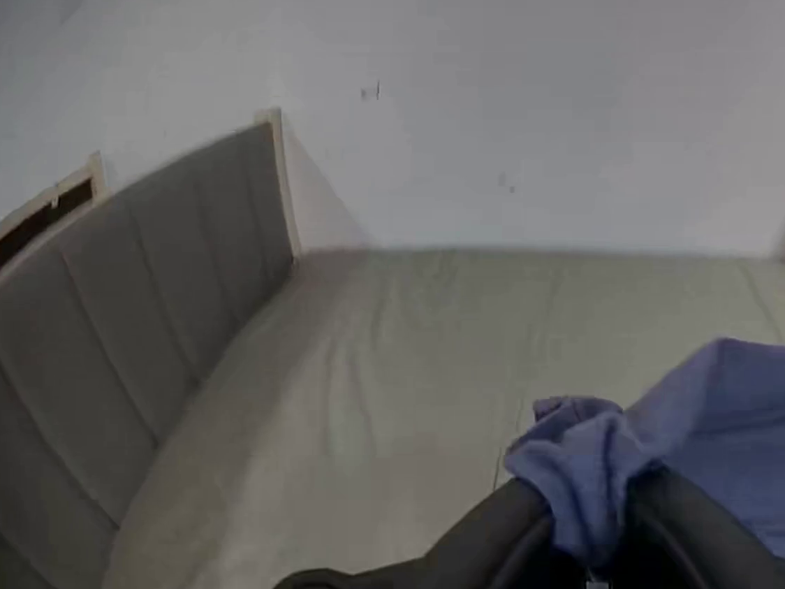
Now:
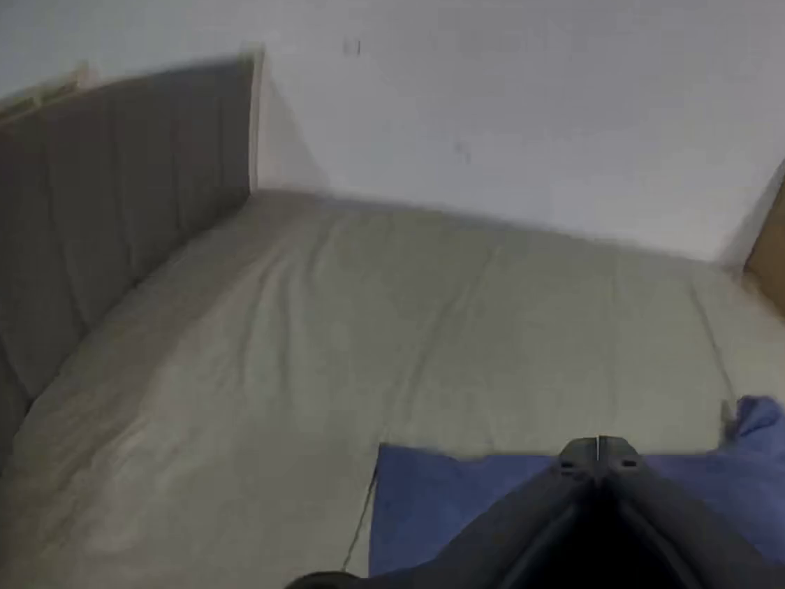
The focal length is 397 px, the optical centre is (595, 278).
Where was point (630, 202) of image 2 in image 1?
[681, 210]
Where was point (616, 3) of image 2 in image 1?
[635, 10]
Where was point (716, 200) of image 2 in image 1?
[766, 194]
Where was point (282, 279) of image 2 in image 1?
[349, 350]
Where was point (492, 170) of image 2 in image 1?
[538, 200]
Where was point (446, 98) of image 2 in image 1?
[480, 135]
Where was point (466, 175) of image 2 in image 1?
[512, 209]
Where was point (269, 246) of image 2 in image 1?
[328, 315]
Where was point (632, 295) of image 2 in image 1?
[699, 310]
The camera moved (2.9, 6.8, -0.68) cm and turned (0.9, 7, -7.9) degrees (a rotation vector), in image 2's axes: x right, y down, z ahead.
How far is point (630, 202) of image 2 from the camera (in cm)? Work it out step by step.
In image 1: (681, 210)
Lens distortion: small
Corrected for the turn = (681, 210) rotated by (-0.9, -7, 7.9) degrees = (639, 227)
Disparity in y = 227 - 202 = 25 px
Pixels from centre = 227 - 278 = -51 px
Depth = (focal length * move down - pixels from centre * move ahead) / disparity = (397 * 6.8 - (-51) * (-0.68)) / 25 = (2699.6 - 34.68) / 25 = 2664.92 / 25 = 106.6 cm
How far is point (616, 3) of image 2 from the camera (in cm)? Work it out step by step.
In image 1: (635, 10)
Lens distortion: too large to triangulate
Depth: about 81.0 cm
